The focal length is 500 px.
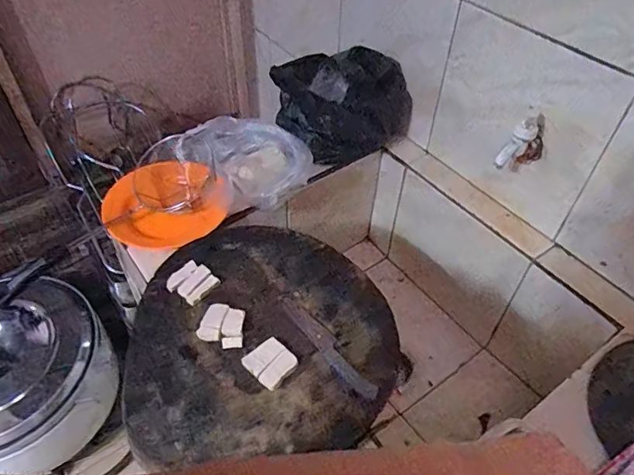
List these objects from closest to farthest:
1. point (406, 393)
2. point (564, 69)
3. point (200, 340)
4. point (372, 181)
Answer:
point (200, 340)
point (564, 69)
point (406, 393)
point (372, 181)

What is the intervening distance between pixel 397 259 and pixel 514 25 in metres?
0.559

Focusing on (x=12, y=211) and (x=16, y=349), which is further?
(x=12, y=211)

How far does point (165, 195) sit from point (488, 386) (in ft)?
2.342

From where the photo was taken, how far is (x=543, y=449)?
1.342 ft

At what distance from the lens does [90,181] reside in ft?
4.309

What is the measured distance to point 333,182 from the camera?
3.231ft

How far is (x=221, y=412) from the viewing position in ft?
1.899

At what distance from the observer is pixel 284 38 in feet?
4.339

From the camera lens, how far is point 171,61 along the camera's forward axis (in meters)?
1.266

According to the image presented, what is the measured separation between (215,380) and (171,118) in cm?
101.2

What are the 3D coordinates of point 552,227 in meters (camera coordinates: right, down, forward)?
(0.385, -0.016, 0.823)

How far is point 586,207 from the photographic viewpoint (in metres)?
0.760

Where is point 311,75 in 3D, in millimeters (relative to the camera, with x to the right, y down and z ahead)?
(-9, -290, 888)

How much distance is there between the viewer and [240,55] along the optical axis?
4.730 feet

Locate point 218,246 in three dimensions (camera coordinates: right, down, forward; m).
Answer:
(-0.148, 0.014, 0.741)

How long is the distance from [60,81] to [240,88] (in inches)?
20.25

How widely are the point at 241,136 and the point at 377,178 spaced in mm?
307

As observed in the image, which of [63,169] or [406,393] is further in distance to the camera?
[63,169]

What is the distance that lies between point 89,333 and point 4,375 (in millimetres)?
225

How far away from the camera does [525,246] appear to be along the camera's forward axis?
0.853 metres

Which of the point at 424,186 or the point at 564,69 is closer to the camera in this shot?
the point at 564,69

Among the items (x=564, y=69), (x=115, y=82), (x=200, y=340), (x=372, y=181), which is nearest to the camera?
(x=200, y=340)
